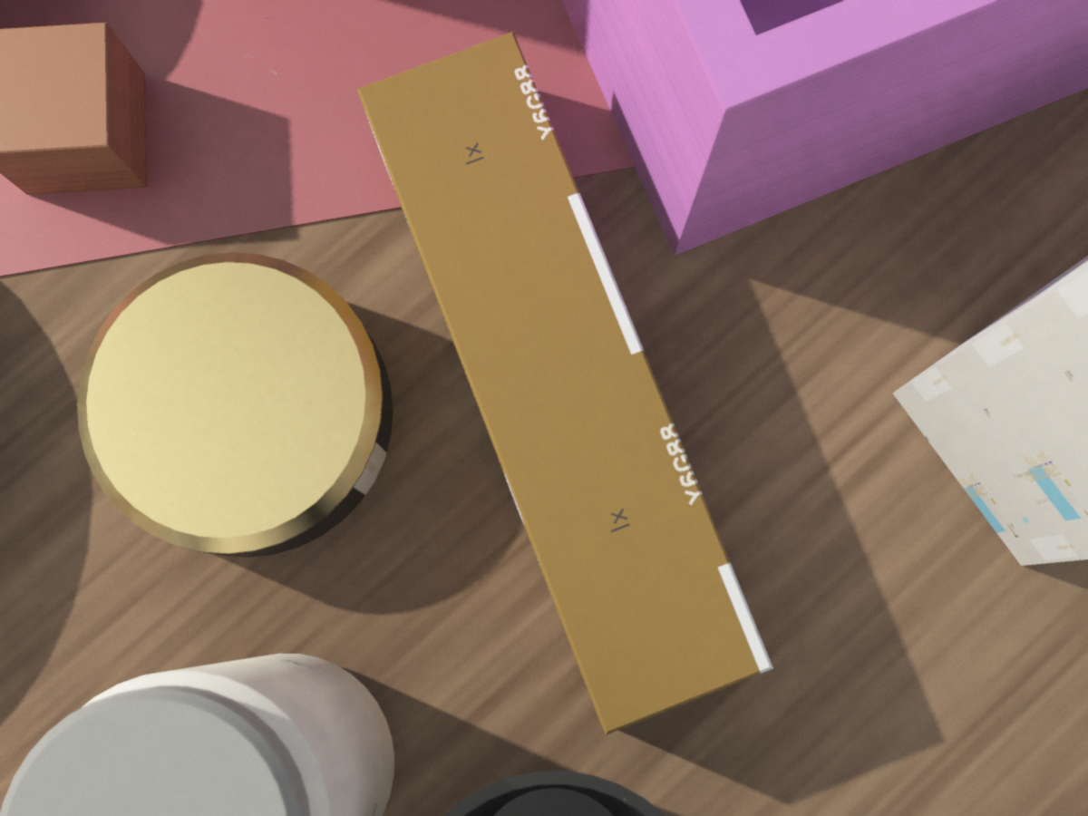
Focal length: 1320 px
How far is the cube near <71, 110> from me, looking through this camera? I need it in m.
=> 0.373 metres
Give the depth of the can near <235, 406> relative to the camera. I need it in m.
=> 0.363 metres
Judge whether the box near <563, 384> lies more than 0.19 metres away from the camera.
=> yes
Measure the straight-line distance from the spot at <290, 310> to the cube near <71, 110>. I need it in m.
=> 0.085 metres
Could you estimate how far the spot at <805, 0> is from the camera? I need it in m.
=> 0.414 metres
